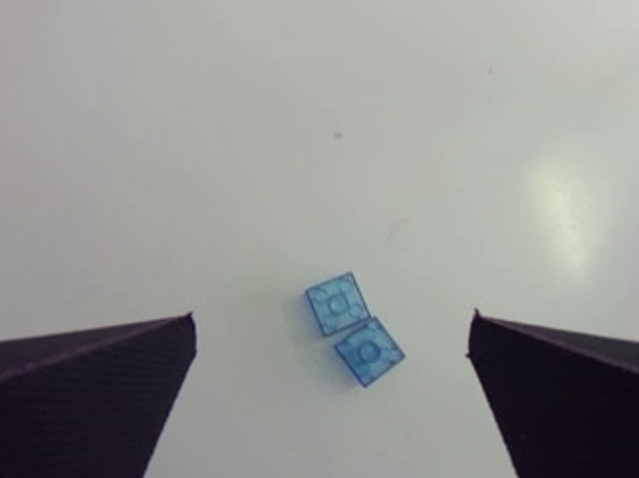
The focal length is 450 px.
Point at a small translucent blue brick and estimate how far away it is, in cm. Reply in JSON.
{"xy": [370, 352], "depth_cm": 25.8}
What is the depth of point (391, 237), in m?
0.30
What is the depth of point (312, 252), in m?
0.30
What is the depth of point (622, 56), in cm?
37.3
